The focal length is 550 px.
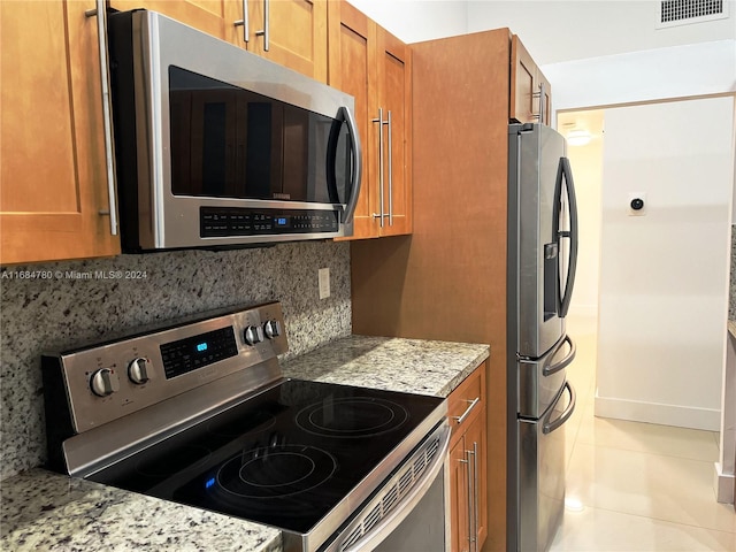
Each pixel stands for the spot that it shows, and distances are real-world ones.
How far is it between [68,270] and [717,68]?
2832 millimetres

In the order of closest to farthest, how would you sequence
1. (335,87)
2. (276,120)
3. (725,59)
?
(276,120), (335,87), (725,59)

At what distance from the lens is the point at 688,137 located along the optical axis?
3521 mm

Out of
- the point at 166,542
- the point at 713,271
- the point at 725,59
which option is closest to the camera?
the point at 166,542

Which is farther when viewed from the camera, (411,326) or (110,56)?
(411,326)

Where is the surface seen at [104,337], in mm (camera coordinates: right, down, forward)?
(-618, 144, 1294)

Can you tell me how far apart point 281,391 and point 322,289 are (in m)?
0.60

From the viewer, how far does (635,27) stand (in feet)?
9.53

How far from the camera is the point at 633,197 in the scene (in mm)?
3701

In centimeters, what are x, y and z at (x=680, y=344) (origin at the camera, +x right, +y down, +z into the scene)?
(208, 46, 367)

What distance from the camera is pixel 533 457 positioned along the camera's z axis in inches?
84.4

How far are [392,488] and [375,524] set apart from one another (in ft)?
0.37

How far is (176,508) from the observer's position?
1.00 meters

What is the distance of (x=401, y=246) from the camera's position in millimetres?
2305

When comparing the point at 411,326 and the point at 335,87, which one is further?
the point at 411,326

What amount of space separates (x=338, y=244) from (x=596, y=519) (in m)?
1.80

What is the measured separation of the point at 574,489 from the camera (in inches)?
115

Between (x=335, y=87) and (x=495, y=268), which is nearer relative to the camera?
(x=335, y=87)

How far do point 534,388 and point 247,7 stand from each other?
163 cm

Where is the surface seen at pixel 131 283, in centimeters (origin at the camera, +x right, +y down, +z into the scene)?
(-59, 2, 138)

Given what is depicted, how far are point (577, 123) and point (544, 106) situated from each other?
3.04 m

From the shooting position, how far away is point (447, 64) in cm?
212

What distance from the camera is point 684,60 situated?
2619mm
